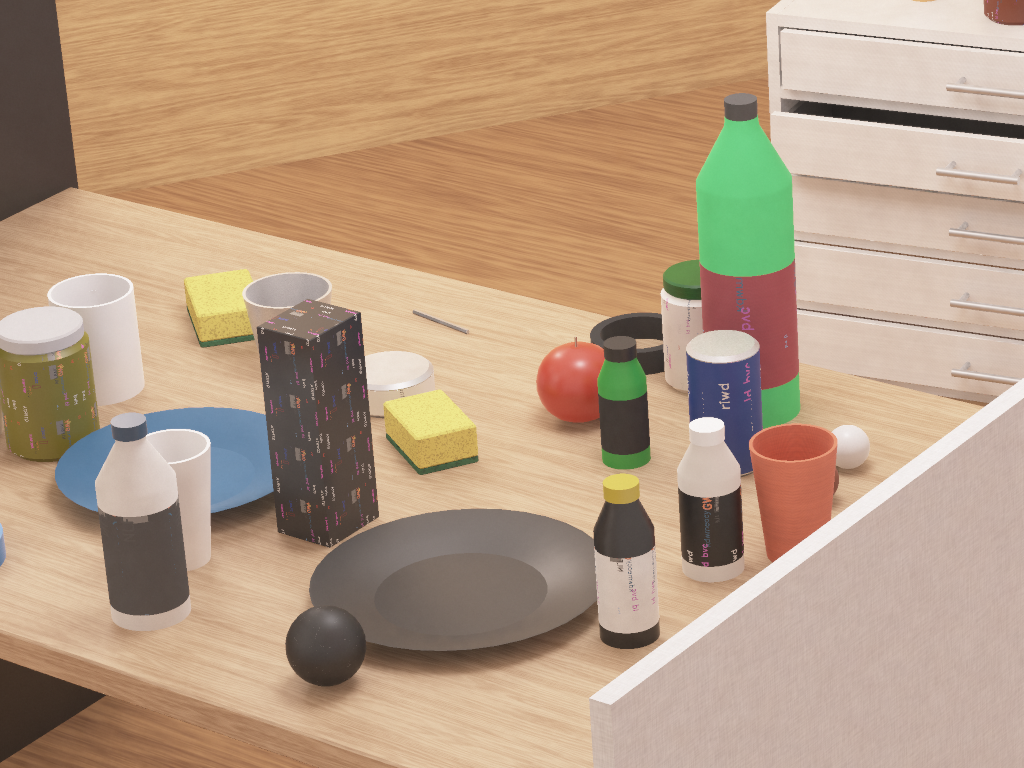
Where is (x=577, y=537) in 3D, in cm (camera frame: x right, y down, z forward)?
(5.7, 13.4, 323.7)

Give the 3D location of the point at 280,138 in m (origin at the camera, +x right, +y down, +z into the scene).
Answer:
(-0.365, -0.387, 5.864)

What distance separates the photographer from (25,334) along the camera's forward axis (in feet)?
11.31

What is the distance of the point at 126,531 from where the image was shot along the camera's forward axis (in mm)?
3132

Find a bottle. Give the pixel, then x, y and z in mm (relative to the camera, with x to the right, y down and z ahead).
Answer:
(141, 531), at (-312, 124, 3131)

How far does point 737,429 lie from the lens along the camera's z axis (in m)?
3.34

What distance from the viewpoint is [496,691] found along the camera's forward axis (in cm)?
303.7

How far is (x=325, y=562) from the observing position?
322.3 cm

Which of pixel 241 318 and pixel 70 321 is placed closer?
pixel 70 321

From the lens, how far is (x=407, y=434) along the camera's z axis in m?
3.42

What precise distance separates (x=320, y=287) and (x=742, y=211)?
19.11 inches

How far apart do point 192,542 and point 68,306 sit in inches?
15.60

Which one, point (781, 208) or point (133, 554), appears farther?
point (781, 208)

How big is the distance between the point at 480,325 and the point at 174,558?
2.105 ft

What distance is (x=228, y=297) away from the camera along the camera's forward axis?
3.72 m

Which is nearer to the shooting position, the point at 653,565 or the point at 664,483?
the point at 653,565

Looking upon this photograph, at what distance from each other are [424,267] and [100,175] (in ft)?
2.07

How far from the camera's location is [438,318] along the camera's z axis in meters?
3.72
